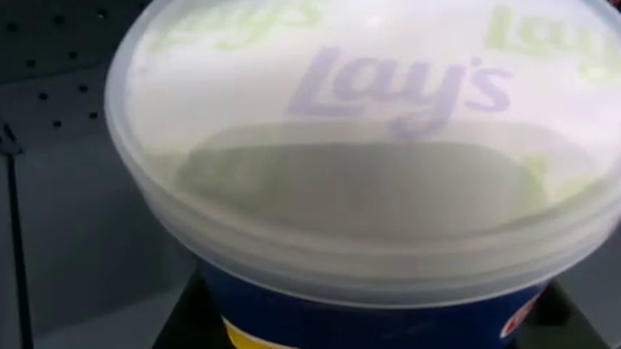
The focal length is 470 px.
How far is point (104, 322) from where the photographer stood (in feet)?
0.833

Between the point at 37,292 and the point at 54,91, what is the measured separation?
13.9 centimetres

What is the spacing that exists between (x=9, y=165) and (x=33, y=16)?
10.8cm

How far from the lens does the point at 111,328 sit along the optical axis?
0.827 ft

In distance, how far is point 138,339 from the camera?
0.248 meters

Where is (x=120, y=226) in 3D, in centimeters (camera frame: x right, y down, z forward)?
(-12.1, 3.4, 29.9)

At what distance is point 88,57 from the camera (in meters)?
0.318

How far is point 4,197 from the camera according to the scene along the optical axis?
311 mm

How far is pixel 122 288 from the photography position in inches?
10.60

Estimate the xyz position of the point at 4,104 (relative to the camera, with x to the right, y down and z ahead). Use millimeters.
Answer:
(-202, -46, 317)

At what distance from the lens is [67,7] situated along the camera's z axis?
291 mm

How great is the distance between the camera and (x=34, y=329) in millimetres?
250

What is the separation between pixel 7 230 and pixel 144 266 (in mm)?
92

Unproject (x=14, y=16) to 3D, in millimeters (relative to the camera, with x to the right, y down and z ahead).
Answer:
(-173, -92, 284)

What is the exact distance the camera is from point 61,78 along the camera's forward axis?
32.1 centimetres

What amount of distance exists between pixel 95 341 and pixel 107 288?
32 mm
